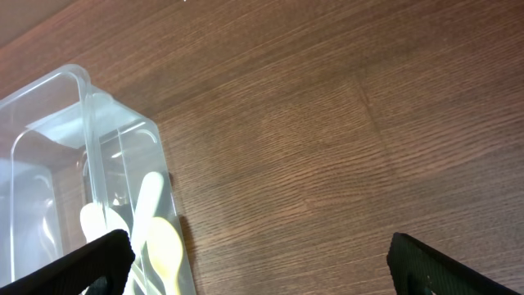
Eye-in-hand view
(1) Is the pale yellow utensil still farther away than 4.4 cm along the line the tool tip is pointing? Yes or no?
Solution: Yes.
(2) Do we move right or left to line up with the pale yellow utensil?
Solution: Left.
